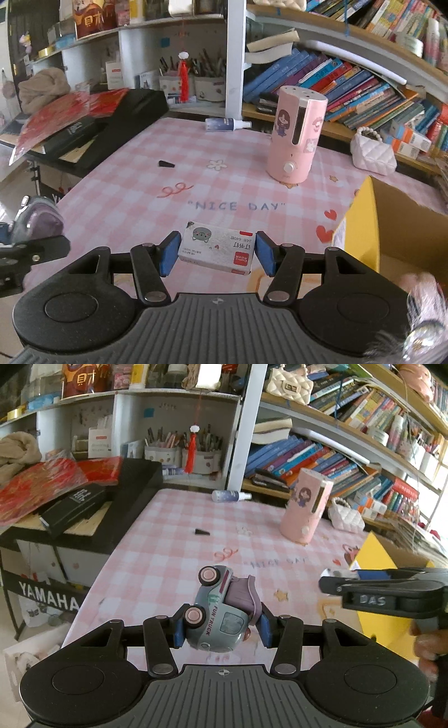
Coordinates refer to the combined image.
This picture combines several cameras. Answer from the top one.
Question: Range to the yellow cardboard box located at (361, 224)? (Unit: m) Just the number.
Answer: 0.177

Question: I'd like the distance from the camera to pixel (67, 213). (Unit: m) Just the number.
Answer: 0.300

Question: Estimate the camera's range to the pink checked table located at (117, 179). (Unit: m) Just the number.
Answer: 0.372

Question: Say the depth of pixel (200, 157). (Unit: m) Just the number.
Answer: 0.430

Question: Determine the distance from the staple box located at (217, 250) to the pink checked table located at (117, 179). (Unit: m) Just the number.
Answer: 0.316

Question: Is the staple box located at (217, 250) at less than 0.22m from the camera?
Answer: yep

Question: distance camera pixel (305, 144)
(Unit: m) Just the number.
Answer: 0.314

